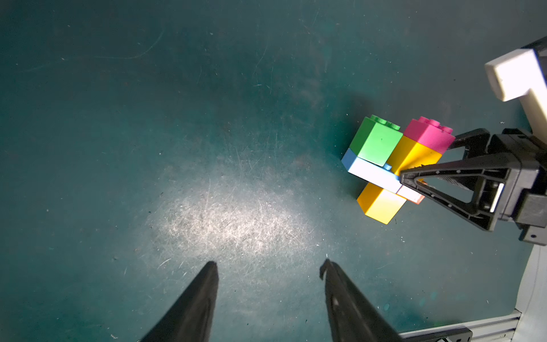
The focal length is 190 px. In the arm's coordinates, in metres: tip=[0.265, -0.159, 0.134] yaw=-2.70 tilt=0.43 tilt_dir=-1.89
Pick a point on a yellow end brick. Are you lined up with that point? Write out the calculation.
Yellow end brick: pixel (380, 205)
Going straight down, the gripper lands at: (238, 197)
Offset right in the picture ~ 0.165 m
Offset up in the picture ~ -0.015 m
Picture right, in the arm's axes = (cos(yaw), sin(yaw)) = (cos(-2.70), sin(-2.70)) = (-0.904, -0.427)
Picture up, in the arm's axes = (-sin(yaw), cos(yaw)) = (0.427, -0.904)
Move = offset right * picture right + offset up * picture up = 0.165 * (-0.904, -0.427) + (-0.015) * (0.427, -0.904) = (-0.156, -0.057) m
Goal = tip + move = (0.265, -0.159) + (-0.156, -0.057) = (0.109, -0.216) m
Distance to move = sqrt((-0.156)**2 + (-0.057)**2) = 0.166 m
Lined up (within 0.02 m)? 0.166 >= 0.02, so no
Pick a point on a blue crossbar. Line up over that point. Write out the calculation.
Blue crossbar: pixel (370, 172)
Going straight down, the gripper lands at: (238, 197)
Offset right in the picture ~ 0.143 m
Offset up in the picture ~ 0.023 m
Picture right, in the arm's axes = (cos(yaw), sin(yaw)) = (cos(-2.70), sin(-2.70)) = (-0.904, -0.427)
Picture up, in the arm's axes = (-sin(yaw), cos(yaw)) = (0.427, -0.904)
Move = offset right * picture right + offset up * picture up = 0.143 * (-0.904, -0.427) + 0.023 * (0.427, -0.904) = (-0.119, -0.082) m
Goal = tip + move = (0.265, -0.159) + (-0.119, -0.082) = (0.146, -0.241) m
Distance to move = sqrt((-0.119)**2 + (-0.082)**2) = 0.145 m
Already lined up (within 0.02 m)? 0.145 >= 0.02, so no
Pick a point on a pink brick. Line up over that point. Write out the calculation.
Pink brick: pixel (429, 134)
Going straight down, the gripper lands at: (238, 197)
Offset right in the picture ~ 0.190 m
Offset up in the picture ~ 0.063 m
Picture right, in the arm's axes = (cos(yaw), sin(yaw)) = (cos(-2.70), sin(-2.70)) = (-0.904, -0.427)
Picture up, in the arm's axes = (-sin(yaw), cos(yaw)) = (0.427, -0.904)
Move = offset right * picture right + offset up * picture up = 0.190 * (-0.904, -0.427) + 0.063 * (0.427, -0.904) = (-0.145, -0.138) m
Goal = tip + move = (0.265, -0.159) + (-0.145, -0.138) = (0.120, -0.297) m
Distance to move = sqrt((-0.145)**2 + (-0.138)**2) = 0.200 m
Already lined up (within 0.02 m)? 0.200 >= 0.02, so no
